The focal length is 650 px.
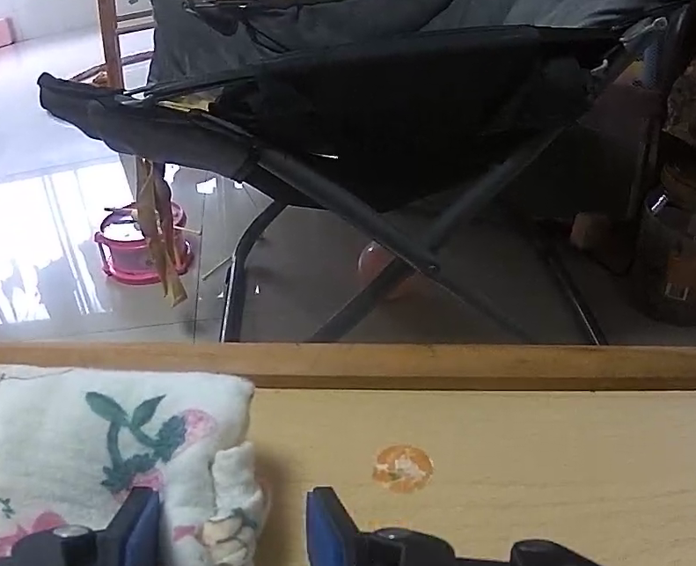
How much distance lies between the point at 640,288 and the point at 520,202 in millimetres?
280

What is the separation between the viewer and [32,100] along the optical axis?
228.8cm

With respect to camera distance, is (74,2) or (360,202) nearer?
(360,202)

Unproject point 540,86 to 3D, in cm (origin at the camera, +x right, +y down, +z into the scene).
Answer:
(18.1, -18.0, 56.6)

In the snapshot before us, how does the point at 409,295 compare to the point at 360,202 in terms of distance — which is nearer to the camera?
the point at 360,202

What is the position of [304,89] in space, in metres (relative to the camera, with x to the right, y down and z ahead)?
(-0.034, -0.169, 0.553)

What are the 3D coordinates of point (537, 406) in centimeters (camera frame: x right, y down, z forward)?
(6.8, 4.2, 22.1)

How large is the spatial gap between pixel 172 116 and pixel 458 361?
1.354 feet

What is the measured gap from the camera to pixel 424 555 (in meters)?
0.087

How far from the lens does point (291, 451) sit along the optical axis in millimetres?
206

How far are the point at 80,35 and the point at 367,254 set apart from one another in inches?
118.56

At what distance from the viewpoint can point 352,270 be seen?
1.120m

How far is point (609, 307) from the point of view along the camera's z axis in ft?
3.402

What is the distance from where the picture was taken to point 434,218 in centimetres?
66.7

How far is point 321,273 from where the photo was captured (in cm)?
112.2

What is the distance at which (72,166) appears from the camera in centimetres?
167.5

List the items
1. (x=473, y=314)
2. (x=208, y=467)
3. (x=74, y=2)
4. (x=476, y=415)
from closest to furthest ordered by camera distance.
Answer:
(x=208, y=467) → (x=476, y=415) → (x=473, y=314) → (x=74, y=2)

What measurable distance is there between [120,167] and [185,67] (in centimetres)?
82.7

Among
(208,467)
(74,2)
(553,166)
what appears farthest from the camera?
(74,2)

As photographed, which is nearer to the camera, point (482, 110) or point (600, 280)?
point (482, 110)

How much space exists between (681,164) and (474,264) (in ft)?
1.344

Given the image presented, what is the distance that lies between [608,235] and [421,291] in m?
0.375

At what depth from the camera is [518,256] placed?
116.7 centimetres
